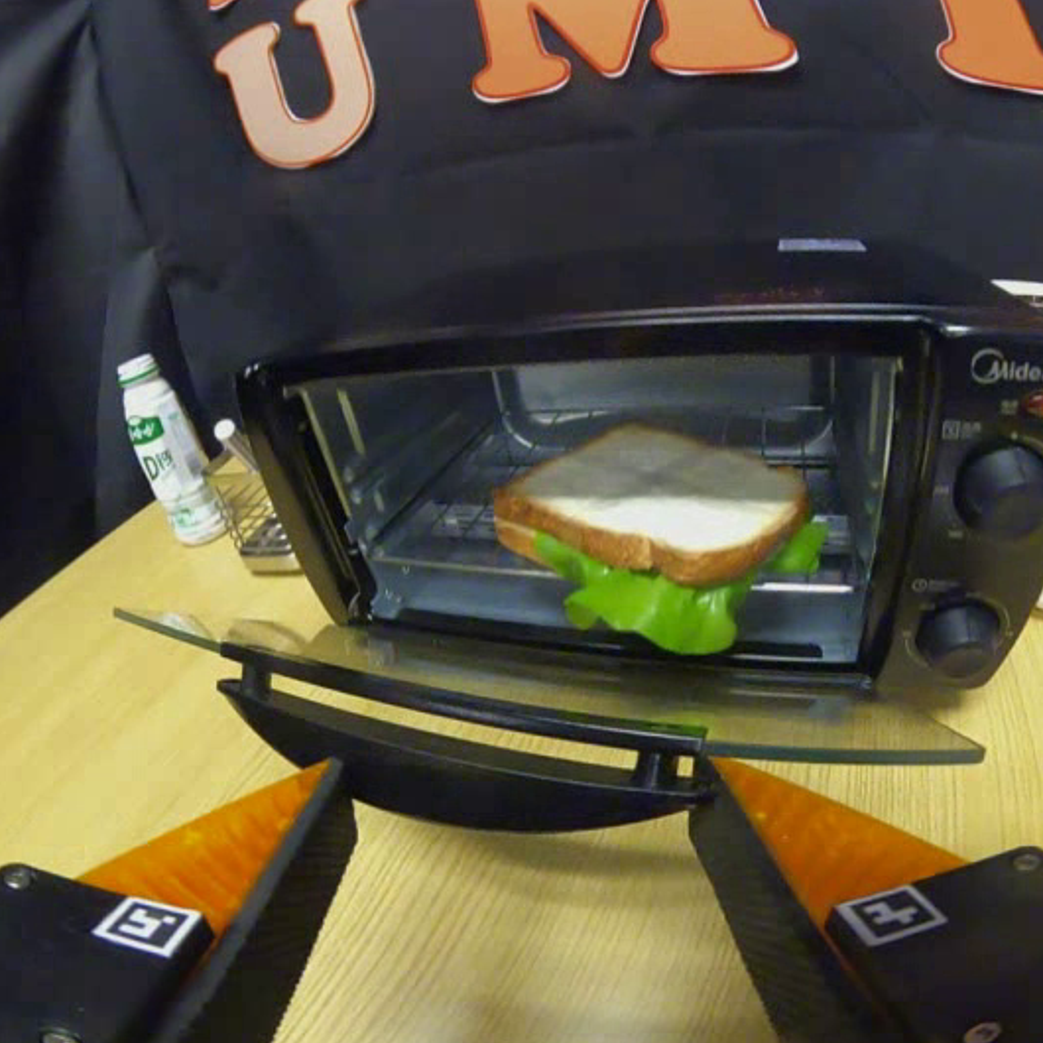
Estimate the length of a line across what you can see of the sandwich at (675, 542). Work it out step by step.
Actual span ≈ 13.2 cm
Opposite edges: (492, 494), (793, 574)
Span in the image = sqrt((793 - 492)^2 + (574 - 494)^2) = 311 px
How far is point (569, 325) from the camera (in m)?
0.20
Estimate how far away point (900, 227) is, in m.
0.49
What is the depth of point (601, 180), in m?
0.59
